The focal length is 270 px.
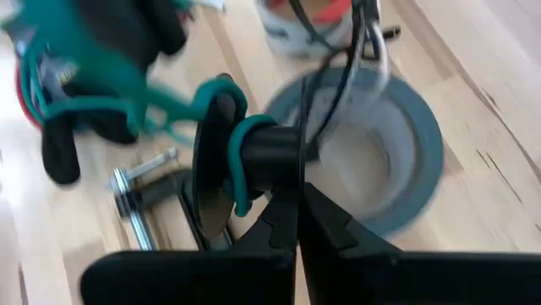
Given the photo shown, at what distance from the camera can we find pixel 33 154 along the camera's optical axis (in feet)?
0.948

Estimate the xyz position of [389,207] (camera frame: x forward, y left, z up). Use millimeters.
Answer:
(147, -65, -31)

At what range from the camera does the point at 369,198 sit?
218mm

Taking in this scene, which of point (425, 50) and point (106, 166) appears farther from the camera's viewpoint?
point (106, 166)

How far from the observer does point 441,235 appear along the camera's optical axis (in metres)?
0.204

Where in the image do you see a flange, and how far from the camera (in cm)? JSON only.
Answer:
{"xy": [254, 152], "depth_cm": 11.0}

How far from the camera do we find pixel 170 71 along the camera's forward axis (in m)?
0.277

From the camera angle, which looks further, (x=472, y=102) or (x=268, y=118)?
(x=472, y=102)

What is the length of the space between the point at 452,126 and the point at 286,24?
6.06 inches

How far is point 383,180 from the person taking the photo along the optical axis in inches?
8.61

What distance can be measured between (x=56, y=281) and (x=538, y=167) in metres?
0.417

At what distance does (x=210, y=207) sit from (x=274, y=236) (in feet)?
0.169

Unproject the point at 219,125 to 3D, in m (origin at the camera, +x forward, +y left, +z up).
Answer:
(0.115, 0.021, 0.010)

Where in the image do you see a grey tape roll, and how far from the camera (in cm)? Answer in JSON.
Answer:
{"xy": [398, 162], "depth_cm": 15.4}

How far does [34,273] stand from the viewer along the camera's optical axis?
0.855ft

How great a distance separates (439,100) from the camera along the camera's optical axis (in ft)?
0.733

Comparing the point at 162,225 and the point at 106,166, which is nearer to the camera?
the point at 162,225

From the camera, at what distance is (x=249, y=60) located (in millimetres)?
263

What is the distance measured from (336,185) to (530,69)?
178mm
